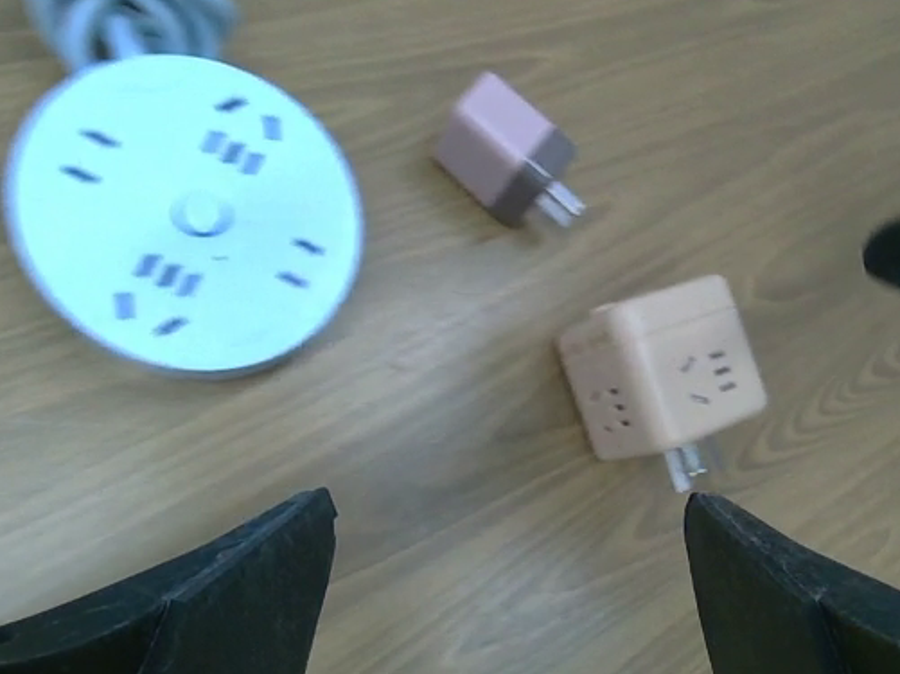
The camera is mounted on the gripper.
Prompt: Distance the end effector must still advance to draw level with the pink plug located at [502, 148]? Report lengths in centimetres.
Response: 16.0 centimetres

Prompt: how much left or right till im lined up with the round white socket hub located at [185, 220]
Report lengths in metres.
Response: left by 0.103 metres

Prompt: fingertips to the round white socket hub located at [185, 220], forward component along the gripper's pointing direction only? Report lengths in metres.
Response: 0.106 metres

